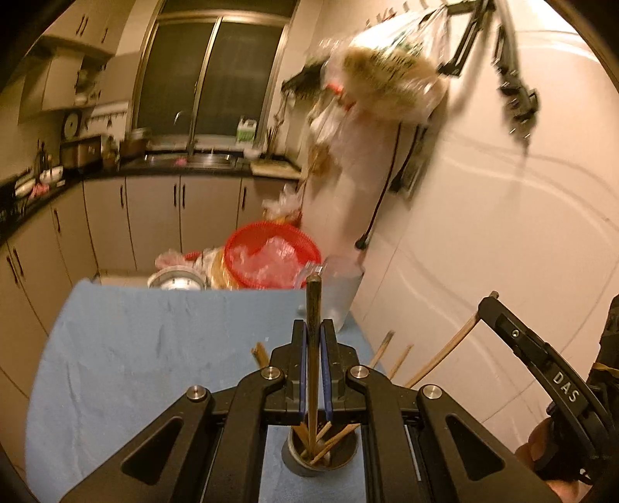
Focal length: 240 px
Give the depth of pixel (140, 243) relative to the camera. Measure in cm. A rough figure will do.

127

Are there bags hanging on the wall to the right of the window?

Yes, there are.

How far does the red basket at (271, 255) sit from pixel (108, 280), in cm? A rough figure will do.

142

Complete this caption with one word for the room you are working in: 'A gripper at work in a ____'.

Kitchen

quick check: the blue cloth at (154, 348) or the wall at (502, 231) closer to cam?

wall

How distant is pixel (474, 95) from the wall at (502, 231), in cm? A rough figure will do.

28

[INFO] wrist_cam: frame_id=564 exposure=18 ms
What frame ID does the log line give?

Frame ID 564

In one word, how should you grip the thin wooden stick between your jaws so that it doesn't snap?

Gently

